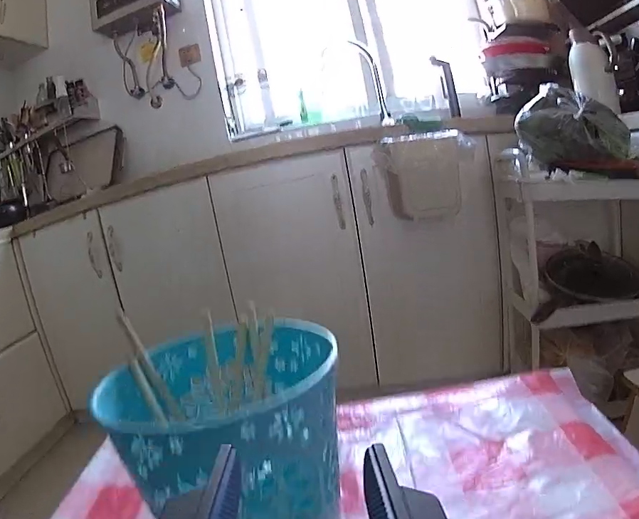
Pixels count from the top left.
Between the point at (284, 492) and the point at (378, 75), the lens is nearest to the point at (284, 492).
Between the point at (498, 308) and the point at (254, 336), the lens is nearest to the point at (254, 336).
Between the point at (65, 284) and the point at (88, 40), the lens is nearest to the point at (65, 284).
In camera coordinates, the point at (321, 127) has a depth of 1.7 m.
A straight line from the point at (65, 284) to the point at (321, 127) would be 1.1 m long.
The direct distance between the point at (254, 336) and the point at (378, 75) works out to 1.4 m.
